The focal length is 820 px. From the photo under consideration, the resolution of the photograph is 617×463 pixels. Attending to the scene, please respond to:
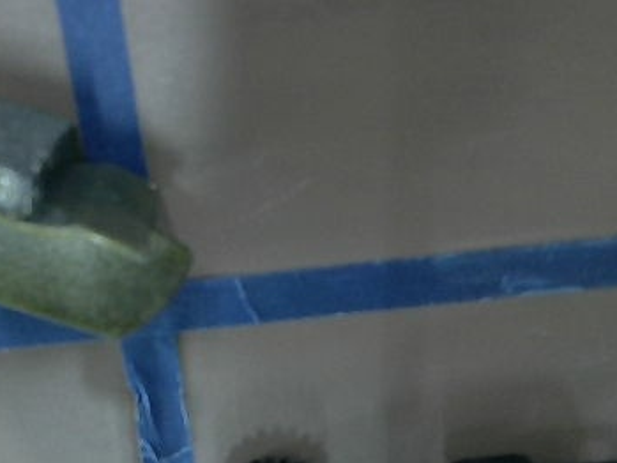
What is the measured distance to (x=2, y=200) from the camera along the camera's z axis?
105 mm

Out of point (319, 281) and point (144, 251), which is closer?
point (144, 251)

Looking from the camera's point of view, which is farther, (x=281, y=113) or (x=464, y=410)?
(x=464, y=410)

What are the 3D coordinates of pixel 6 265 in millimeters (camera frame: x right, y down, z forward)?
(-44, 5, 115)

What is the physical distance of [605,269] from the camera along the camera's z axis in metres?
0.15

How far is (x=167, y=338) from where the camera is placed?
0.15 m

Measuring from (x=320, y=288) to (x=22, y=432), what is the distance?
64 mm

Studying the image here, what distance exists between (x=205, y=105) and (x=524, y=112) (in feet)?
0.17

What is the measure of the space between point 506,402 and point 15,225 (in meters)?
0.10

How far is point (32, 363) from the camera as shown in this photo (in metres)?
0.15

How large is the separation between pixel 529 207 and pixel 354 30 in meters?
0.04

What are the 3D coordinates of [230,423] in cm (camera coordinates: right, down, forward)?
(-1.5, 3.7, 15.7)

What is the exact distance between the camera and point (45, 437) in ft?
0.51

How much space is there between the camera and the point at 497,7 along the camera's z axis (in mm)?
135

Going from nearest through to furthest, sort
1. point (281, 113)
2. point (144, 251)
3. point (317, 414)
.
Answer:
1. point (144, 251)
2. point (281, 113)
3. point (317, 414)

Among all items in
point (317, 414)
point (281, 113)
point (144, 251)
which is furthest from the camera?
point (317, 414)

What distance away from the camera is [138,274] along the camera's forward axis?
11.9 cm

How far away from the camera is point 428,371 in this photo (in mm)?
158

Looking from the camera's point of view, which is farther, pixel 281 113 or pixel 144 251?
pixel 281 113

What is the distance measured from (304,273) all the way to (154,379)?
0.115 feet

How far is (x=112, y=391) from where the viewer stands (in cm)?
15.2

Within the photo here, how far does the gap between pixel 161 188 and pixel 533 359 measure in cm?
7.7

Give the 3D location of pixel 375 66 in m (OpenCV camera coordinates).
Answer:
(0.011, -0.027, 0.136)
